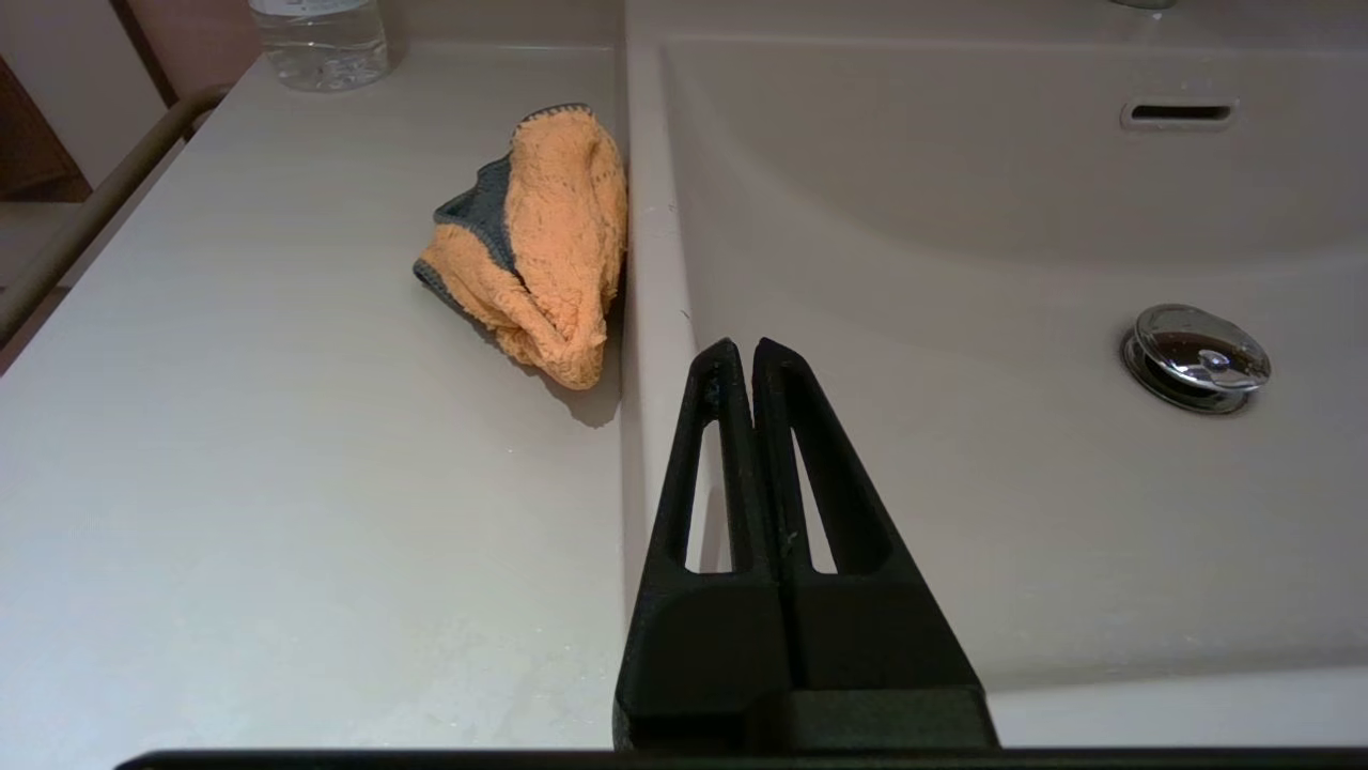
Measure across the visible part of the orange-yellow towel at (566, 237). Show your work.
Real size ≈ 7.3 cm
Endpoints: (487, 330), (624, 171)
Size in pixels = sqrt((624 - 487)^2 + (330 - 171)^2) = 210 px
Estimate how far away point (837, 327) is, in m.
0.333
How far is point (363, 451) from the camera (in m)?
0.237
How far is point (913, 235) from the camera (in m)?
0.384
